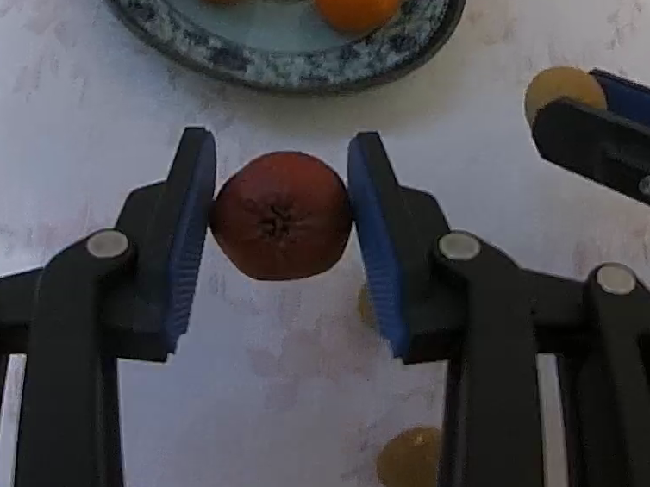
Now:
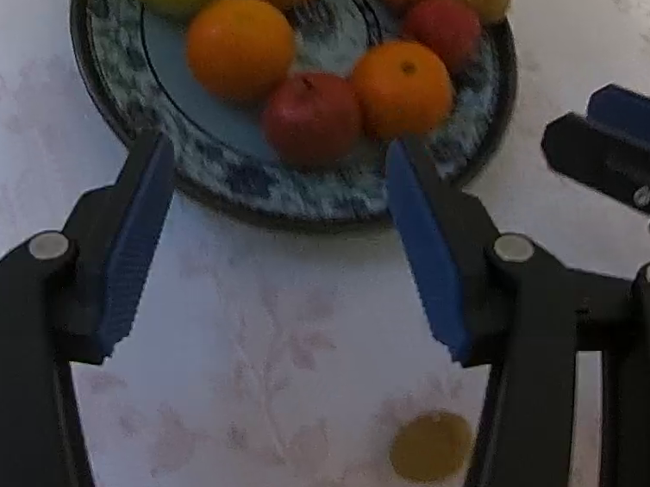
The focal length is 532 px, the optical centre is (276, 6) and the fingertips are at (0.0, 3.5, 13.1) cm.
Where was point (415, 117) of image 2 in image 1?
[368, 6]
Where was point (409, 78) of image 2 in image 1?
out of view
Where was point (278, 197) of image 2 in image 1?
[253, 72]
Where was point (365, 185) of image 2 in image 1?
[329, 66]
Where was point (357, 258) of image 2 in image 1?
[322, 119]
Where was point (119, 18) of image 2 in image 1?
out of view
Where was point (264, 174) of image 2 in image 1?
[242, 55]
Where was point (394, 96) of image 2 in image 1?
out of view
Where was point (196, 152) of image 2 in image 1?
[185, 38]
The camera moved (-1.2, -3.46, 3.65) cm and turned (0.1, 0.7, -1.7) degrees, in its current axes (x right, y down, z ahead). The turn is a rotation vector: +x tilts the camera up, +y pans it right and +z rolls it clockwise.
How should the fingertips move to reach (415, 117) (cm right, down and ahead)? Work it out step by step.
Match in image 1: (368, 6)
Lens distortion: small
With the camera's turn undone = (368, 6) rotated by (-0.1, -0.7, 1.7) degrees = (361, 10)
Disparity in y = 10 - 117 = -107 px
Pixels from centre = 10 - 6 = 4 px
Depth = (focal length · move down - pixels from centre · move ahead) / disparity = (532 · (-3.46) - 4 · 3.65) / (-107) = (-1840.72 - 14.6) / (-107) = -1855.32 / (-107) = 17.3 cm
Right of the camera ≈ 4.7 cm
Down from the camera ≈ 3.8 cm
From the fingertips = (right, down, depth) - fingertips = (4.7, 3.8, 17.3) - (0.0, 3.5, 13.1) = (4.7, 0.3, 4.2) cm
If I closed now, would that point be between the fingertips? no
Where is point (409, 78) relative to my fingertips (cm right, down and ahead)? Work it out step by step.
Match in image 1: out of view, so can't triangulate
Depth ≈ 16.6 cm
Right of the camera ≈ 4.3 cm
Down from the camera ≈ 2.3 cm
From the fingertips = (right, down, depth) - fingertips = (4.3, 2.3, 16.6) - (0.0, 3.5, 13.1) = (4.3, -1.2, 3.5) cm
If I closed now, would that point be between the fingertips? no
